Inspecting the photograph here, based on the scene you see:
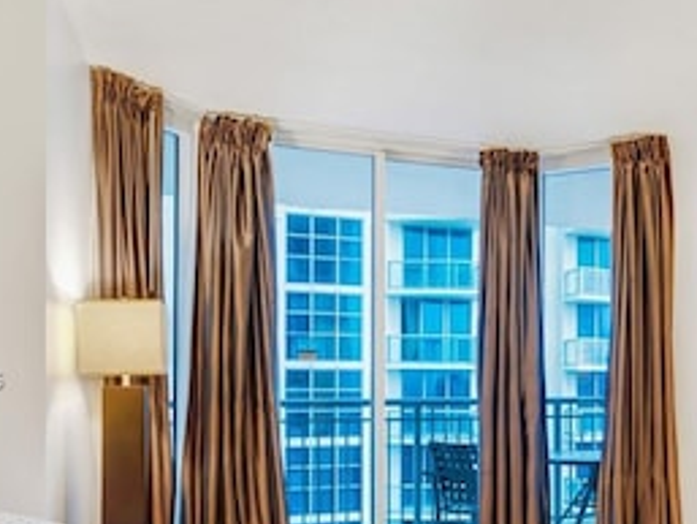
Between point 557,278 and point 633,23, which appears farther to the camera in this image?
point 557,278

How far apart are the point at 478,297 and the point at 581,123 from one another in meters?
1.11

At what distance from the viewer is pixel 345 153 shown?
4725mm

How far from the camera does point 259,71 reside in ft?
12.5

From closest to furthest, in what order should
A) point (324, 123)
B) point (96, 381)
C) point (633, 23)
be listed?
point (633, 23), point (96, 381), point (324, 123)

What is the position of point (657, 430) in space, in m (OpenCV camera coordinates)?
(1.71, 0.92, 4.05)

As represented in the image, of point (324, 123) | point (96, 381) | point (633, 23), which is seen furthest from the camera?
point (324, 123)

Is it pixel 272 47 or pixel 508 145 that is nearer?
pixel 272 47

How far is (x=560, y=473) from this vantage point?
15.6 feet

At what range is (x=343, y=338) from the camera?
184 inches

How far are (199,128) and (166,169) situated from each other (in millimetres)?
264

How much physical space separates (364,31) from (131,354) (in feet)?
5.01

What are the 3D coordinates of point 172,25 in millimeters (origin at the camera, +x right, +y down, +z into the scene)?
(-619, -866, 3391)

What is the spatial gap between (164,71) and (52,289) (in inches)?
49.3

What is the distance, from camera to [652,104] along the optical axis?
12.7ft

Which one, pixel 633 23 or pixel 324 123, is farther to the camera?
pixel 324 123

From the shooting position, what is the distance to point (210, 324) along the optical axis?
4171 millimetres

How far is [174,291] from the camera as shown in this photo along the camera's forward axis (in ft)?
14.2

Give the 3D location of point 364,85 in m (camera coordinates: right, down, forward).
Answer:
(0.11, -0.79, 3.87)

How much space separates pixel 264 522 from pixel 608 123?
2752 millimetres

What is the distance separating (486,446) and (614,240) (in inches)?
54.3

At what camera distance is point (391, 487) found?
502 centimetres

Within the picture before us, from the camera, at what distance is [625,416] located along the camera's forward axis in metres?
4.12
